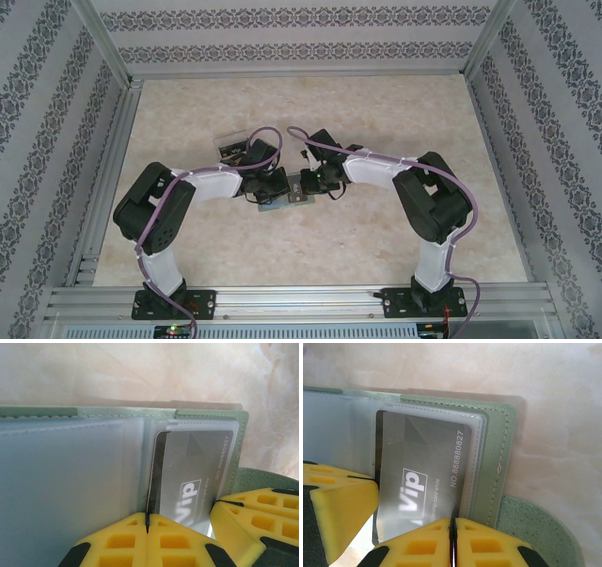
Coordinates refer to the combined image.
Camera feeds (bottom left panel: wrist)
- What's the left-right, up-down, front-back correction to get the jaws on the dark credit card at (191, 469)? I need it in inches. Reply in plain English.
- 0.9 in to the right, 0.9 in up and 0.7 in forward from the fingertips.
